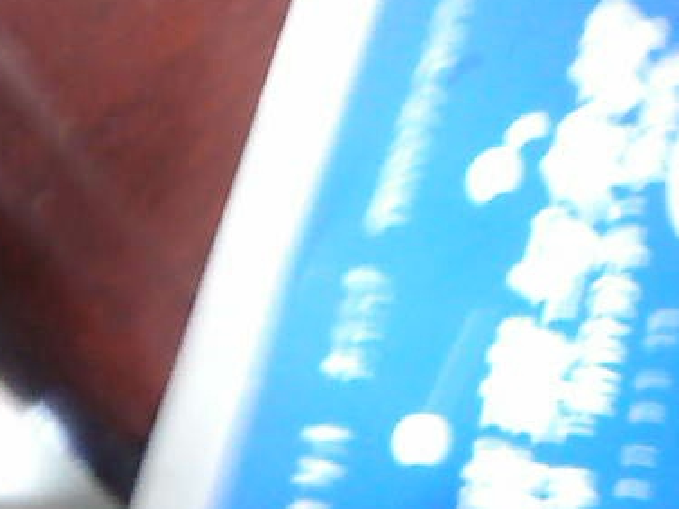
Checking: how far is pixel 503,330 from my camera right now? Answer: Approx. 14 cm
How far do you reckon pixel 393,110 is from pixel 388,355? Answer: Approx. 4 cm
How far does pixel 503,330 sit from pixel 539,324? Answer: Approx. 1 cm
